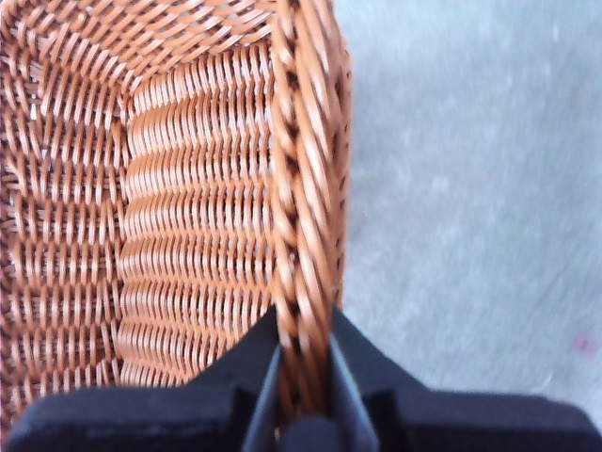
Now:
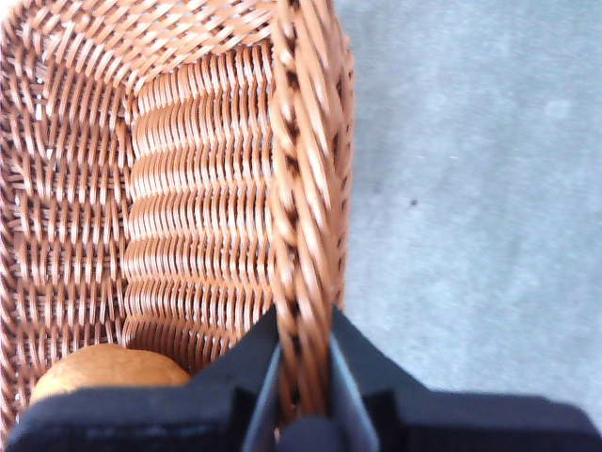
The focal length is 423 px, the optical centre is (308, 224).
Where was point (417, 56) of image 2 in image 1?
hidden
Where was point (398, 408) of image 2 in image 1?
on the gripper
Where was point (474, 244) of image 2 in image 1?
[376, 281]
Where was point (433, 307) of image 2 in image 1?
hidden
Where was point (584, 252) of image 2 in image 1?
[452, 291]
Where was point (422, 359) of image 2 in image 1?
hidden
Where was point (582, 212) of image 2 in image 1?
[452, 260]
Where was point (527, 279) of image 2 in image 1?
[412, 310]
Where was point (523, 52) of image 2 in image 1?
[418, 141]
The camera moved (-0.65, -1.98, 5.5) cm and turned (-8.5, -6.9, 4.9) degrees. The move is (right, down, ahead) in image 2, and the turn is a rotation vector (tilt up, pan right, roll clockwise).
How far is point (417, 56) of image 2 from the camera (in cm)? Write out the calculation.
Same point in image 1: hidden, so can't triangulate
Estimated depth ≈ 25.2 cm
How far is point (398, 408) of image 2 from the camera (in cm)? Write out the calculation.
Same point in image 1: it moves with the camera, so can't triangulate
Estimated depth ≈ 5.6 cm
